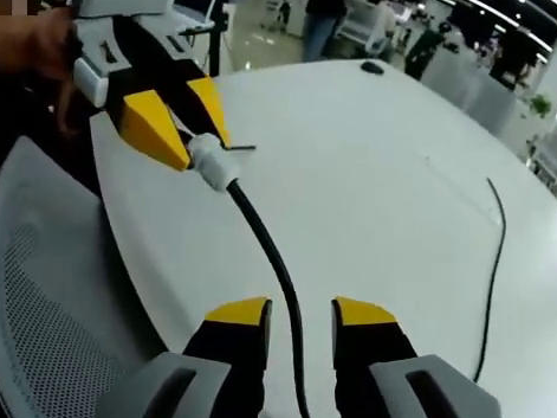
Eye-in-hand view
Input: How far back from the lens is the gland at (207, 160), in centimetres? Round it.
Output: 12 cm
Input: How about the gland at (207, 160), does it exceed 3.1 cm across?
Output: no
